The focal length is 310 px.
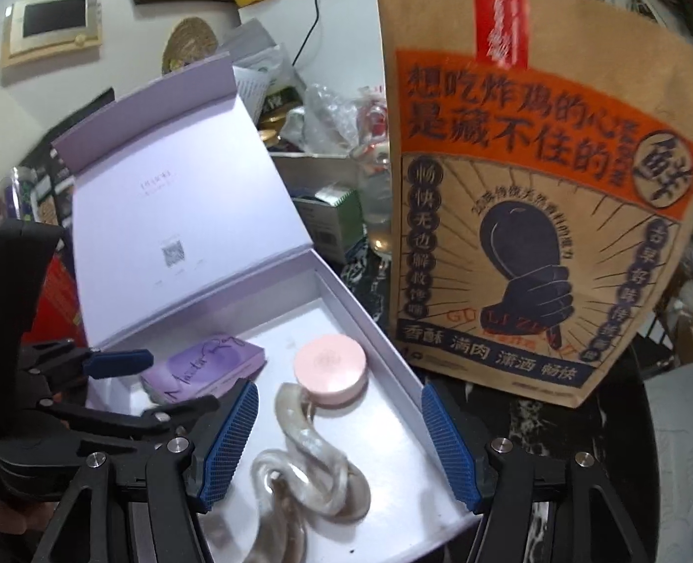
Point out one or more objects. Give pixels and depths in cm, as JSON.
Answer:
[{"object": "tall brown paper bag", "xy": [534, 212], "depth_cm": 11.1}, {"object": "compact", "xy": [330, 368], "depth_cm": 19.9}]

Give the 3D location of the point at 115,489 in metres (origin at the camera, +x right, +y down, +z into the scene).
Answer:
(-0.060, 0.053, 0.047)

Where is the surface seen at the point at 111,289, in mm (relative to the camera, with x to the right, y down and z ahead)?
(-208, 4, 211)

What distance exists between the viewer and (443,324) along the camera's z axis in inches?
6.92

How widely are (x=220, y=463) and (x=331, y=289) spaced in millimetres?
179

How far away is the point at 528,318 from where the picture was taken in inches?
5.64

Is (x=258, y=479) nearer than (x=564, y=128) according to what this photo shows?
No

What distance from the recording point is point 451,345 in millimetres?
183

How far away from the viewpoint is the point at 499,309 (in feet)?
0.49

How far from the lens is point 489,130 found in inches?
3.90

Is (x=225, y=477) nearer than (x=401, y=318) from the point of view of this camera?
Yes

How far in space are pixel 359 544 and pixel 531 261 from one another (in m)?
0.18

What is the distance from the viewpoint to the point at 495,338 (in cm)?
16.2

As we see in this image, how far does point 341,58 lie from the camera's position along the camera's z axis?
68.7cm

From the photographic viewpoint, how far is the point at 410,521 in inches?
5.26

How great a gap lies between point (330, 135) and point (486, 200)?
0.891 feet

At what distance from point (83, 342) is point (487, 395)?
38.3cm

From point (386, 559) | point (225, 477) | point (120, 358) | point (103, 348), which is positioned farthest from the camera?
point (103, 348)
